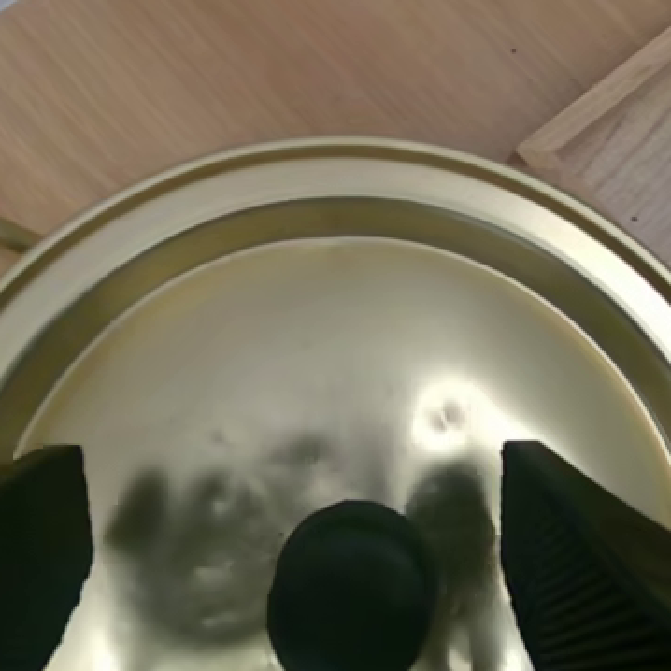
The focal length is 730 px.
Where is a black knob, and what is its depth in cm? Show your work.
Location: (354, 600)
Opposite edges: (274, 580), (431, 622)
Apparent size = √((431 − 274)² + (622 − 580)²) = 163 px
Real size ≈ 2.4 cm
Depth = focal length × real size / apparent size = 730 × 2.4 / 163 = 10.7 cm
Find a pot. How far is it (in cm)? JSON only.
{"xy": [357, 352], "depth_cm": 14.0}
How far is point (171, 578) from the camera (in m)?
0.127
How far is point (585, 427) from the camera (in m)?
0.139
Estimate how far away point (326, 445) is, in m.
0.132
